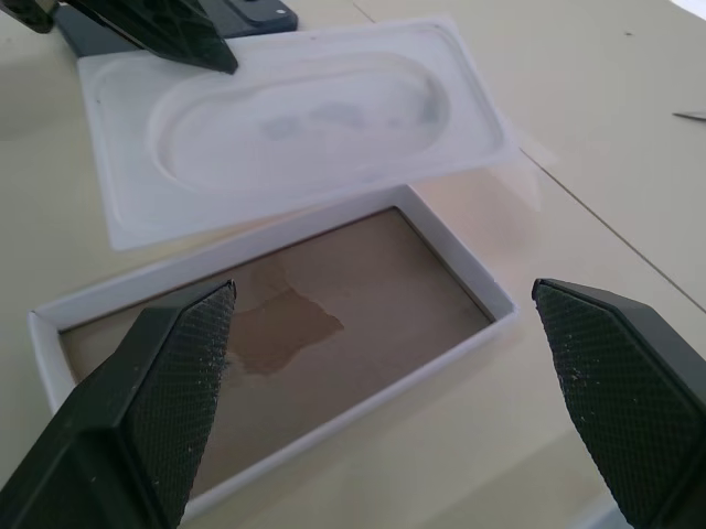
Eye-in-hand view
Operator: Suppose the white box located at <168, 274> gets nudged to the right in the picture; would it end up more centred?
A: yes B: no
Robot: A: yes
Operator: Is the white box located at <168, 274> more or less of a hazard to an arm working on the left side of the view than to one on the right?
A: more B: less
Robot: A: more
